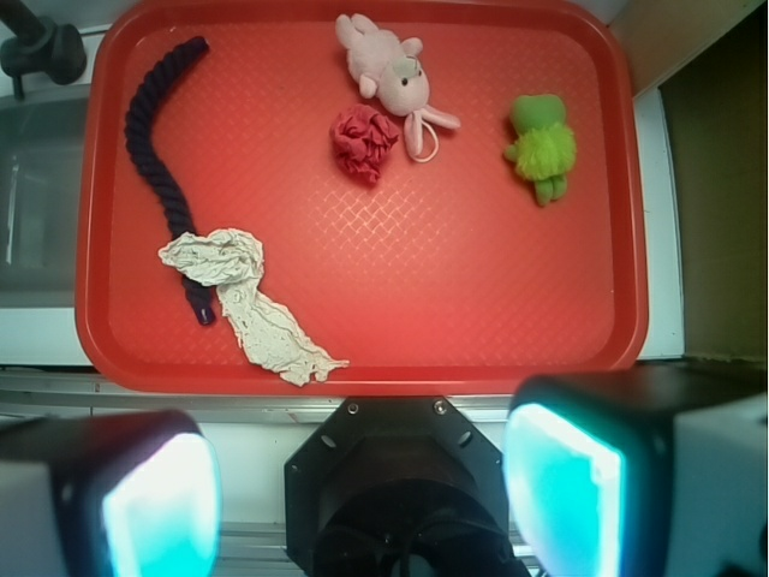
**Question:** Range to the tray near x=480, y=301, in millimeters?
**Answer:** 288

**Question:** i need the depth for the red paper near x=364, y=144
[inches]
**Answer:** 10.1

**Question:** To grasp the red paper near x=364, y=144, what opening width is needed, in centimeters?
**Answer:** 4.3

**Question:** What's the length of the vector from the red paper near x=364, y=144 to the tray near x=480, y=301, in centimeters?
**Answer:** 13.6

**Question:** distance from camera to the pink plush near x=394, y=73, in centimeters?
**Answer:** 26.6

